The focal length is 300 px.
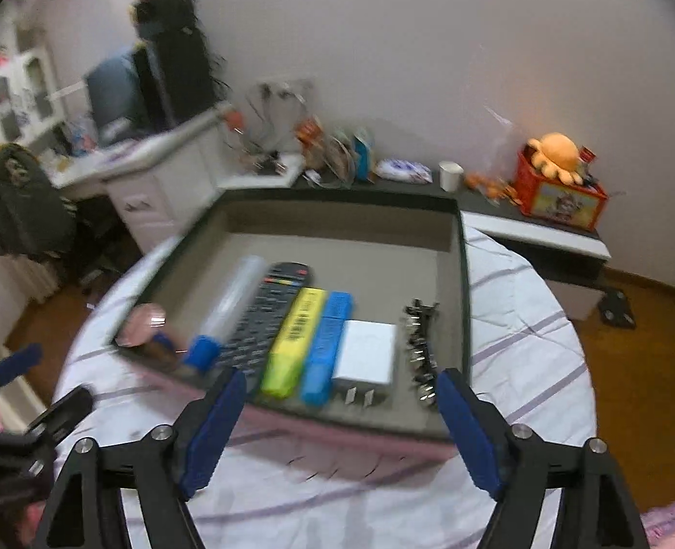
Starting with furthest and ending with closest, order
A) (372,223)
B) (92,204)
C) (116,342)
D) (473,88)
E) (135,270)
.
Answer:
1. (92,204)
2. (473,88)
3. (135,270)
4. (372,223)
5. (116,342)

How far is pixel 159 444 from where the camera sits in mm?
62

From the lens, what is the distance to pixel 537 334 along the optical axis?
0.227 meters

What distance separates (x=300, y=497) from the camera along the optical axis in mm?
160

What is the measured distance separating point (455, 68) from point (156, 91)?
3.370 feet

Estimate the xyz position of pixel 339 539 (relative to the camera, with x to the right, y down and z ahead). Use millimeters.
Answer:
(1, 170, 137)

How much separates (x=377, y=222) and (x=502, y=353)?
18.8 cm

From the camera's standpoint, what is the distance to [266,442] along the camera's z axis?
191 mm

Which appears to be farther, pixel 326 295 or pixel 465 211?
pixel 465 211

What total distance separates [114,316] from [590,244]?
4.058 feet

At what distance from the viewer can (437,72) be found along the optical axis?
819mm

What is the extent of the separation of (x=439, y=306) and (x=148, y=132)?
1166 mm

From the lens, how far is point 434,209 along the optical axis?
29.9 centimetres

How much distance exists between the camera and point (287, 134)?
45.05 inches

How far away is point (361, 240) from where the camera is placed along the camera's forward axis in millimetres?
334

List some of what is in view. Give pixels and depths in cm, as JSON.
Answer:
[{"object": "white paper cup", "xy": [450, 174], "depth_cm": 94.0}]

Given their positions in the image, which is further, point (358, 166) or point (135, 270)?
point (358, 166)

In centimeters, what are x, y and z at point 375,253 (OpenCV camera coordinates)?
(4.0, -2.3, 31.8)
